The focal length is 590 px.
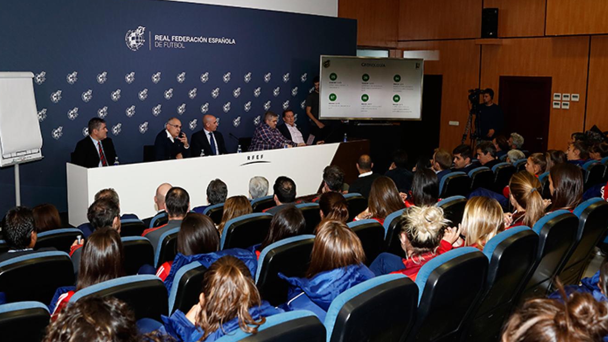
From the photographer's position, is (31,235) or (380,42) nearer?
(31,235)

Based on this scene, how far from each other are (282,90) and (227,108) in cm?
124

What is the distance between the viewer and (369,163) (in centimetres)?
616

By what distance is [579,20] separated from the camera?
10223 mm

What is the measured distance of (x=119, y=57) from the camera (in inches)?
317

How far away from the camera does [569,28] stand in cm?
1036

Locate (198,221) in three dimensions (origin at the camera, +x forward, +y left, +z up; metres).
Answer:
(3.14, 0.57, -0.27)

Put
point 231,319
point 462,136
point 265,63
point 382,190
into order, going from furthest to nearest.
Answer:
1. point 462,136
2. point 265,63
3. point 382,190
4. point 231,319

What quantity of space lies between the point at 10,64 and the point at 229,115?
11.5ft

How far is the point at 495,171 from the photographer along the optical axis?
6.26 metres

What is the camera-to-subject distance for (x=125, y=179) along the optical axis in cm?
660

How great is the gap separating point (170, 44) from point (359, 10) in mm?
4721

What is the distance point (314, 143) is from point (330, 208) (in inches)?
247

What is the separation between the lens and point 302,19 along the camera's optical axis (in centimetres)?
1048

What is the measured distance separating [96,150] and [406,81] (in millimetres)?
5873

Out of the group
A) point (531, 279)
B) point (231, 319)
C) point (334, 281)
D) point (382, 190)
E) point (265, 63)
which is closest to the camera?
point (231, 319)

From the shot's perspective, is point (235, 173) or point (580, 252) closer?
point (580, 252)

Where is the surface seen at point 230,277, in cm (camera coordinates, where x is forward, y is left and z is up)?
(209, 26, -38)

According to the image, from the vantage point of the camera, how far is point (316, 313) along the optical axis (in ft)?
8.43

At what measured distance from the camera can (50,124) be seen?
24.2 ft

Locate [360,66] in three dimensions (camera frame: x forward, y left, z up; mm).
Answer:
(10472, -995, 1858)

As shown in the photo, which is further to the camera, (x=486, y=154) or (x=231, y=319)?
(x=486, y=154)

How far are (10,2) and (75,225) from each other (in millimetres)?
2755
